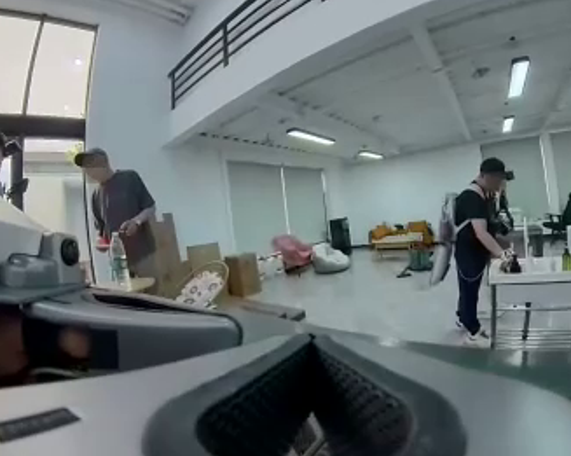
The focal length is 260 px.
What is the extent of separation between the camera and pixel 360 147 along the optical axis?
5.11 m

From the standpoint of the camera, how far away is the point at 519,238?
249.1 cm

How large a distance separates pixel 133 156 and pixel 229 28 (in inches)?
85.12

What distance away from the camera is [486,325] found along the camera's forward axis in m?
1.92

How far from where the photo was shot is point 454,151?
4.58 meters

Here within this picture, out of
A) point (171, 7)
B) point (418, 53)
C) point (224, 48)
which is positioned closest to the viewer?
point (418, 53)

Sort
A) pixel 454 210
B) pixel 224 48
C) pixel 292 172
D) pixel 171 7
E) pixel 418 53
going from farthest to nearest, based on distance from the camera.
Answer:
1. pixel 292 172
2. pixel 171 7
3. pixel 224 48
4. pixel 418 53
5. pixel 454 210

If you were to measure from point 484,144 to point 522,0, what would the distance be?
3863 millimetres

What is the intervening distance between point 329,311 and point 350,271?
1.87 meters

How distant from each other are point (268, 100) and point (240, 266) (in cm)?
248.2

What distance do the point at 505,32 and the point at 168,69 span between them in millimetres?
4611

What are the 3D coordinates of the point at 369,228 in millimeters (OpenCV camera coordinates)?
(1925, 18, 5874)

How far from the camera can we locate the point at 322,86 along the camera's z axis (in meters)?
2.84

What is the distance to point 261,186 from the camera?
17.004 feet

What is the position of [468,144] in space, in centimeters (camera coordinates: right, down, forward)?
(367.2, -165.7, 438.3)

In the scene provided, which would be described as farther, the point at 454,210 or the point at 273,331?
the point at 273,331

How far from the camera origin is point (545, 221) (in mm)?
3771

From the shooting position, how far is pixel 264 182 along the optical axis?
5.24 metres

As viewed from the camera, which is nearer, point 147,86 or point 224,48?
point 224,48

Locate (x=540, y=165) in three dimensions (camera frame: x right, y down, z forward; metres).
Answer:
(4.980, -1.158, 3.704)

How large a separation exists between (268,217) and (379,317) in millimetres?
3121

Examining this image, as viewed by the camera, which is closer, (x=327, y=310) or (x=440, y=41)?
(x=440, y=41)

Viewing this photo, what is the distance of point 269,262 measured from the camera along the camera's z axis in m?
5.14
